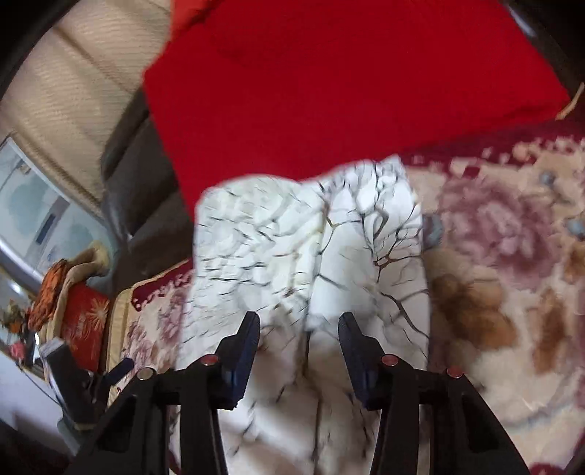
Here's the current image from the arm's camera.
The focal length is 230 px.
**Find the distance between point (275, 166) and point (369, 415).
[A] 37.2cm [B] 75.2cm**
A

**Find the distance between point (382, 386) and point (129, 117).
[A] 78.1cm [B] 118.9cm**
A

**Find the distance between point (362, 208) and point (437, 100).
[A] 51.6cm [B] 26.7cm**
B

**Say the depth of point (437, 100).
[A] 42.2cm [B] 22.3cm [C] 80.1cm [D] 151.7cm**
B

